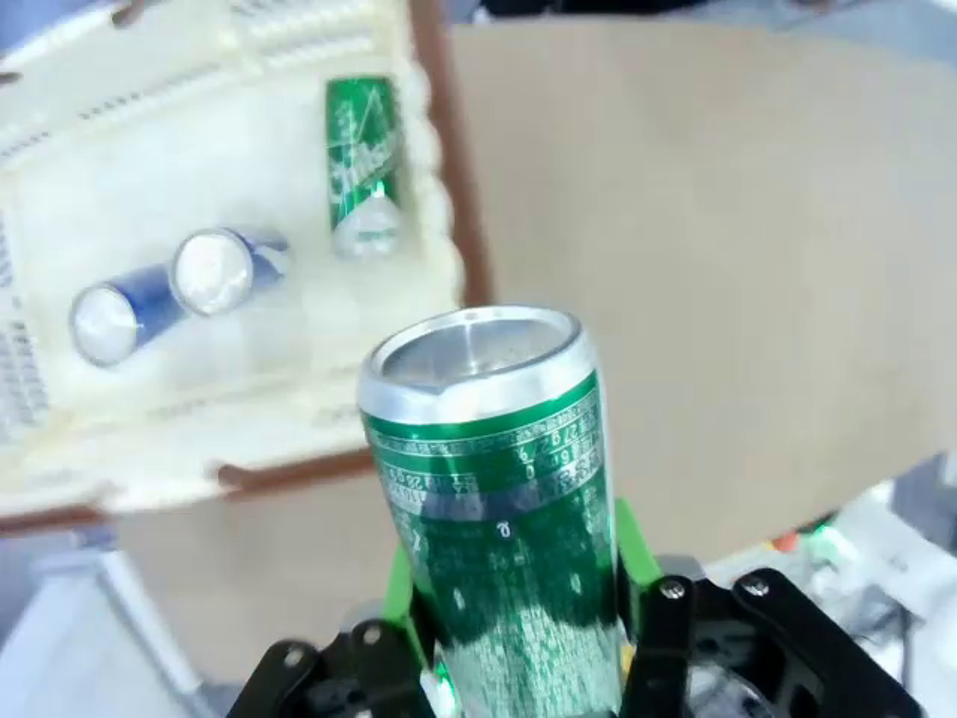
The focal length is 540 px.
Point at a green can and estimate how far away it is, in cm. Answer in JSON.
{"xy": [480, 400], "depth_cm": 9.6}
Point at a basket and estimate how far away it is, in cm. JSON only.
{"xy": [165, 127], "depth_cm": 35.3}
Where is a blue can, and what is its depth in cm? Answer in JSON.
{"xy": [117, 314], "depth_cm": 27.1}
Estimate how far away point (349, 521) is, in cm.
48.7
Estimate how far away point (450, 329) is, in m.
0.126
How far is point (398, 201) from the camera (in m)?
0.370
